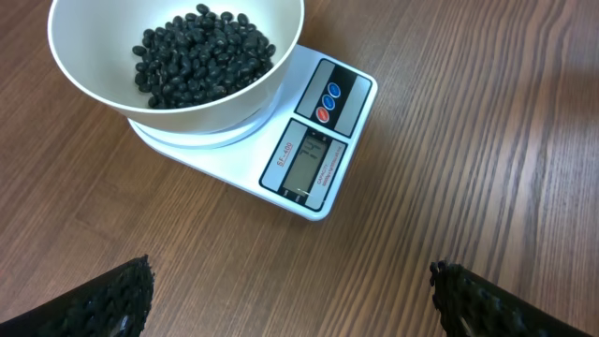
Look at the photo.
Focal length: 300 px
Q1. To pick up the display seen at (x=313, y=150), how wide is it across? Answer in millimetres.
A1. ~20 mm

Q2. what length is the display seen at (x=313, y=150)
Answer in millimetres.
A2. ~51 mm

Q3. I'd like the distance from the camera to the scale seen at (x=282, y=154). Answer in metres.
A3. ~0.26 m

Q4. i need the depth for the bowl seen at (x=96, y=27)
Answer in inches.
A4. ~9 in

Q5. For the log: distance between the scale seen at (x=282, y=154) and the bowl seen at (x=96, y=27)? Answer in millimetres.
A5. ~172 mm

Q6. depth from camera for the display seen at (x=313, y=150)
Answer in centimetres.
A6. ~26 cm

